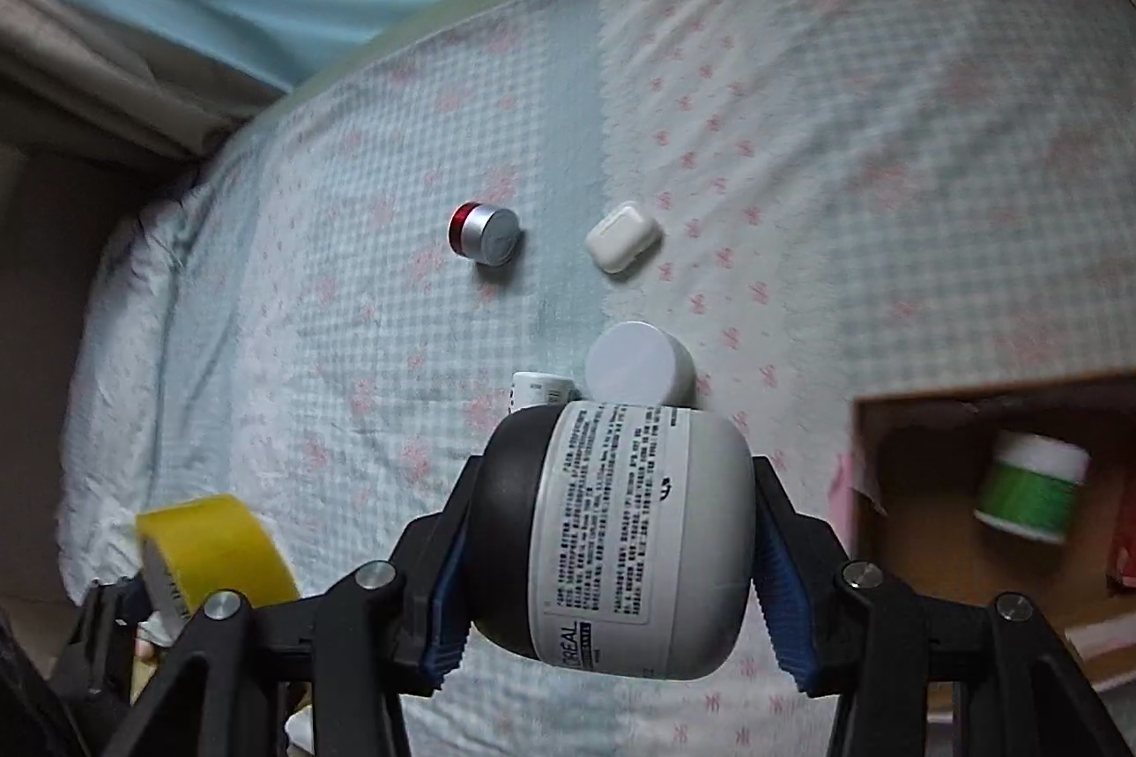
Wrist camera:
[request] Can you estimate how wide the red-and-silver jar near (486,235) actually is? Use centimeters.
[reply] Roughly 6.6 cm
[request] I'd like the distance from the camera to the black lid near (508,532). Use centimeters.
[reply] Roughly 8.3 cm
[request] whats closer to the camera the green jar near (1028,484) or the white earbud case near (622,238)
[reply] The green jar
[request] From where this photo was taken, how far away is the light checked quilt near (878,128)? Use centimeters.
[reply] Roughly 36.4 cm
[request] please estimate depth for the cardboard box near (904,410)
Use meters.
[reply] Roughly 0.258 m
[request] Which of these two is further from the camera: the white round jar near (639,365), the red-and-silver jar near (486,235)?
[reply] The red-and-silver jar
